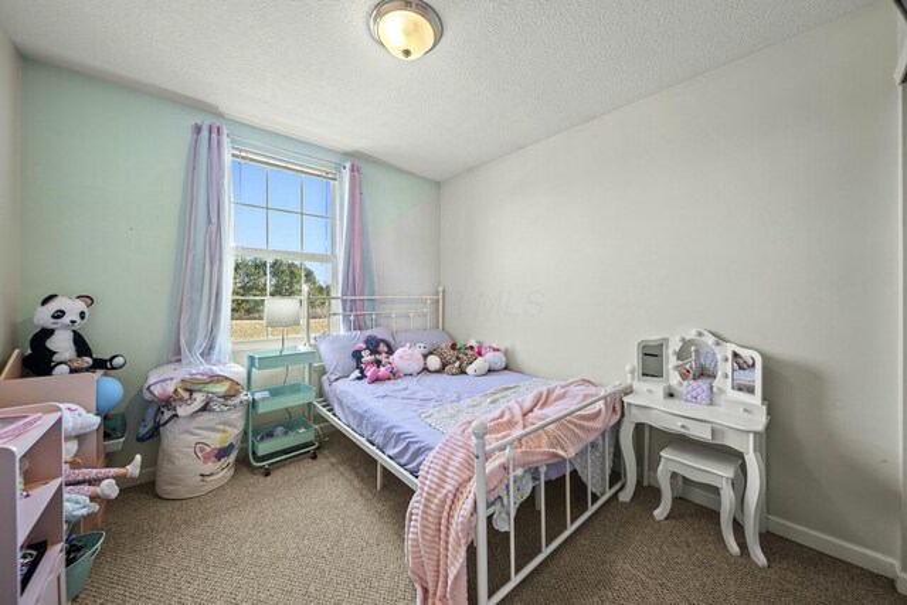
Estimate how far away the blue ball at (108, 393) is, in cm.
175.9
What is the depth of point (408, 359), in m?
2.78
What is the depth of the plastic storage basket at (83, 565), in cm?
135.5
